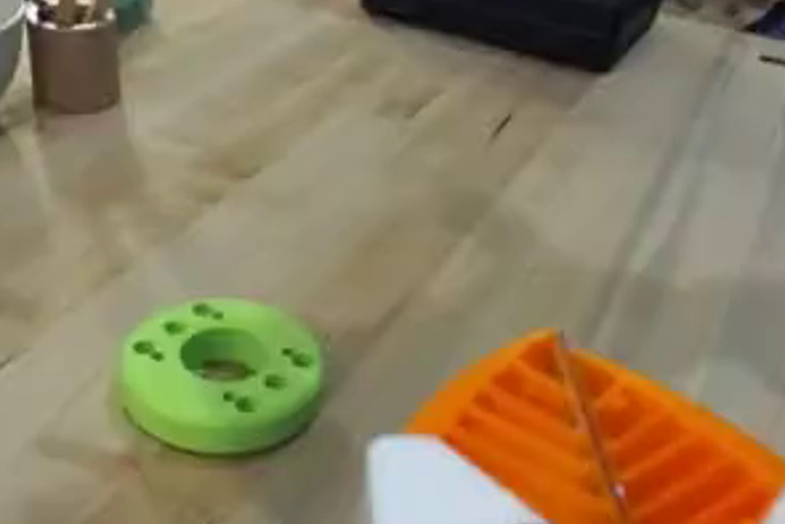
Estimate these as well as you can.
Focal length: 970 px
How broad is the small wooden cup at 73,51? 2.2 inches
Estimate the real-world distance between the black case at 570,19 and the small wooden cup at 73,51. My estimate is 15.3 inches.
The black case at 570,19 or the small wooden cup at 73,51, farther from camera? My answer is the black case.
